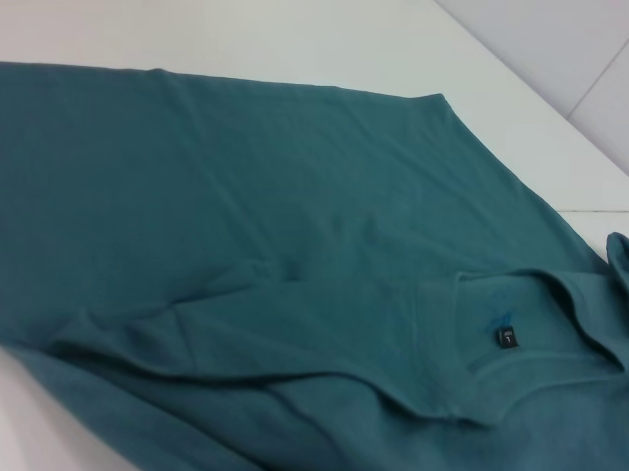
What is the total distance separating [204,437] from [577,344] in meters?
0.304

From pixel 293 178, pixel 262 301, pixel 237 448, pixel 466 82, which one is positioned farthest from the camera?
pixel 466 82

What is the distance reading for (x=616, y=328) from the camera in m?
0.490

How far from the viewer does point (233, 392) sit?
28.3cm

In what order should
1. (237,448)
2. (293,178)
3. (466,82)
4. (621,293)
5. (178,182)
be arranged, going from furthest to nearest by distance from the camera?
(466,82)
(621,293)
(293,178)
(178,182)
(237,448)

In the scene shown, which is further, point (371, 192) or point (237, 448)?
point (371, 192)

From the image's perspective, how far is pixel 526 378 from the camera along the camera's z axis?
39.1 centimetres

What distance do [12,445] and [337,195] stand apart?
0.285 metres

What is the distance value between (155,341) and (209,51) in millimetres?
345

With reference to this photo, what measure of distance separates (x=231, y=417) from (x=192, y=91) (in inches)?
11.38

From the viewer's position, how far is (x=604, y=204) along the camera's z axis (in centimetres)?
70.4

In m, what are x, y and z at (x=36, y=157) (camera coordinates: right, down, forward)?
(-0.157, -0.044, 0.346)

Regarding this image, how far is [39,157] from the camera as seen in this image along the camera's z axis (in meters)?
0.347

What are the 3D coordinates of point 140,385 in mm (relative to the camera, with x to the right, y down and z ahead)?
(-75, 65, 264)

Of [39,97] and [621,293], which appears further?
[621,293]

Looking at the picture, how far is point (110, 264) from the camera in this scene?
12.14 inches

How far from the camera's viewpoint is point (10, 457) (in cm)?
22.5

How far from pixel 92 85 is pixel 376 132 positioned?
260 millimetres

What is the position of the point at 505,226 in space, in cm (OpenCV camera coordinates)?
(16.7, -0.8, 53.9)

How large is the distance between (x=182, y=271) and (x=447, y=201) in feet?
0.918

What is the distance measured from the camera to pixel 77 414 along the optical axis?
0.798ft

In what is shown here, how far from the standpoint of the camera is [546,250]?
538 mm

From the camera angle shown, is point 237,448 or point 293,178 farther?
point 293,178
